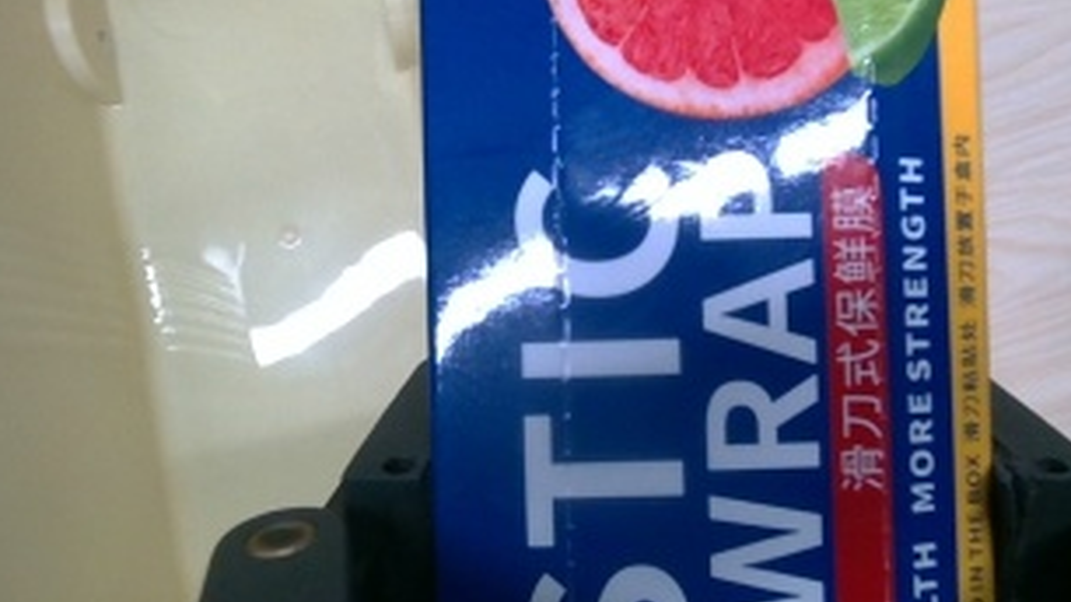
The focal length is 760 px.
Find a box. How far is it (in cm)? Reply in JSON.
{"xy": [694, 365], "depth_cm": 7.0}
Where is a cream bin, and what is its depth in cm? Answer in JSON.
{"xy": [225, 281], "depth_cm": 34.3}
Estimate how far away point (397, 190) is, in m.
0.359
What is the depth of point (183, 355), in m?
0.338
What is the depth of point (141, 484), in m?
0.313
